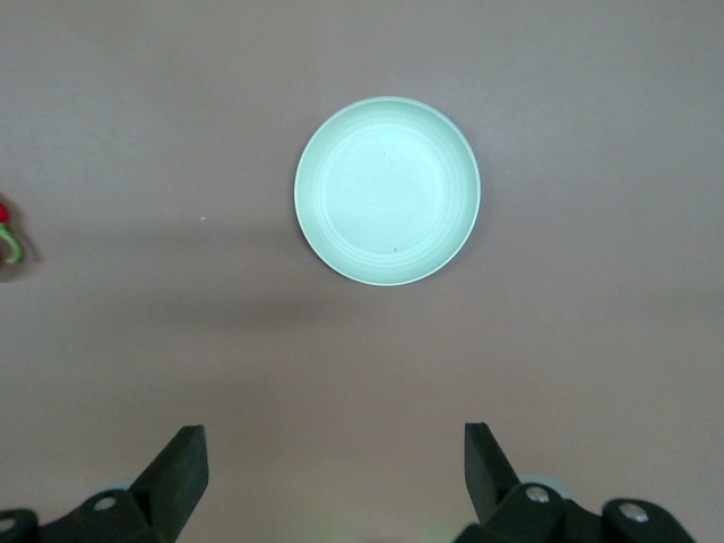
**Quick one: fingertip distance to the plate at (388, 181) in centimetres?**
42 cm

